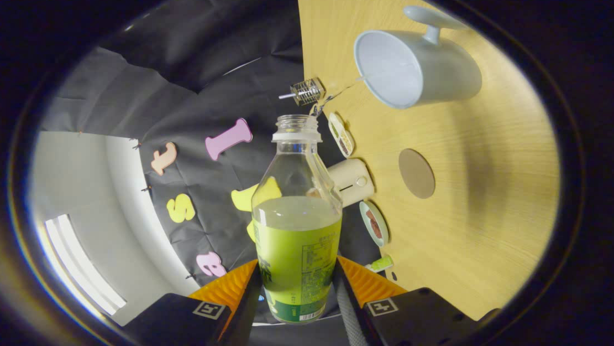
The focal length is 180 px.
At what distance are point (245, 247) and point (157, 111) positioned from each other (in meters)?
1.151

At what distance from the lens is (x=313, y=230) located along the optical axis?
9.1 cm

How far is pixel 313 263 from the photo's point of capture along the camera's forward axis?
9.3cm

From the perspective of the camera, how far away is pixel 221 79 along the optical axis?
832mm

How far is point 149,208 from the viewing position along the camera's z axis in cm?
97.2

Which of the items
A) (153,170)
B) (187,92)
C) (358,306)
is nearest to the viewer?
(358,306)

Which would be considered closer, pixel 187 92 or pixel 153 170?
pixel 187 92

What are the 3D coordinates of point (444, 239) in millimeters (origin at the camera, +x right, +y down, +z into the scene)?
(293, 149, 261)

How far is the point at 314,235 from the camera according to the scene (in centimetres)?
9.1

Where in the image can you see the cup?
(418, 66)

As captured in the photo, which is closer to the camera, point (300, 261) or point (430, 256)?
point (300, 261)

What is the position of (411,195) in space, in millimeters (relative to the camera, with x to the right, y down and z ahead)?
(260, 57, 384)

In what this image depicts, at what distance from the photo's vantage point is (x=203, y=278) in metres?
0.906

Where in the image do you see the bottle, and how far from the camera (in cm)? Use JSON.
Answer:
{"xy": [298, 233], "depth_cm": 8.9}

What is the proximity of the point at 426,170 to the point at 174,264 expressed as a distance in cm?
173.4

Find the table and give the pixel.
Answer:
[470,215]

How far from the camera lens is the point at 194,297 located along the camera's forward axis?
2.34 inches

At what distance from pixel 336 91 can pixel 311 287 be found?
61.3 centimetres

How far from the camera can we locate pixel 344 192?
0.515 meters

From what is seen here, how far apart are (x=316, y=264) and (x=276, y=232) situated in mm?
34
